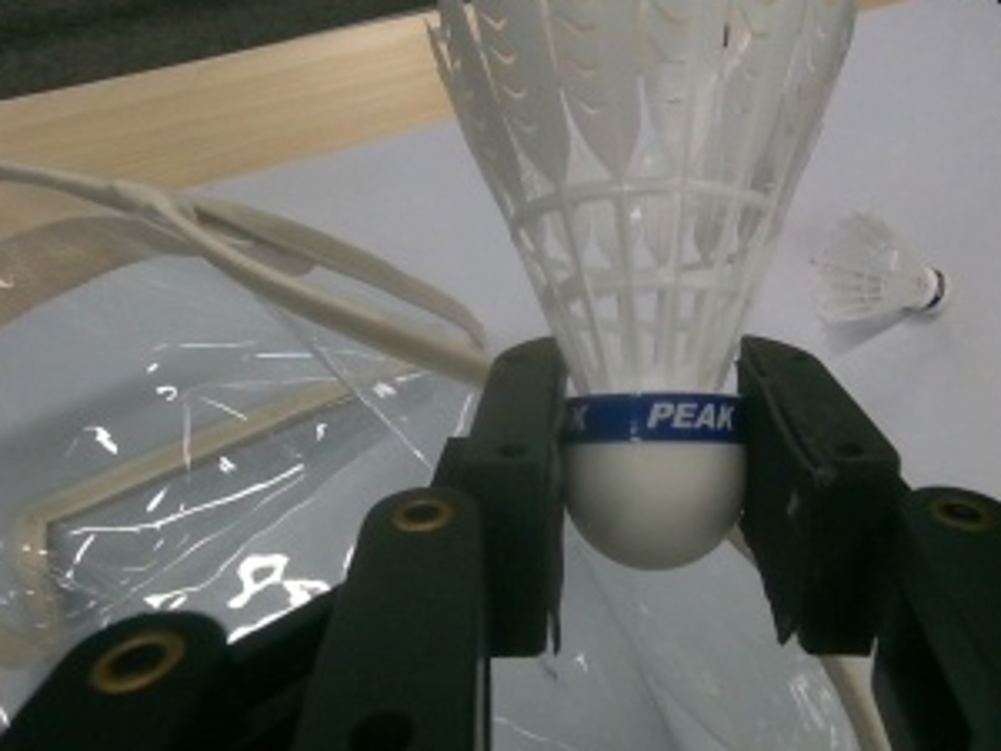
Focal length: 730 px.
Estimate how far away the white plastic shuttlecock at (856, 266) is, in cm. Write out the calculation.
True size ≈ 5.7 cm
Endpoints: (816, 271), (919, 260)
Size in pixels = √((919 − 816)² + (271 − 260)²) = 104 px
Depth = focal length × true size / size in pixels = 730 × 5.7 / 104 = 40.0 cm
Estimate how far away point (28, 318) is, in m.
0.328
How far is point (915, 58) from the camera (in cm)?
52.9
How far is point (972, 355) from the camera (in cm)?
43.0
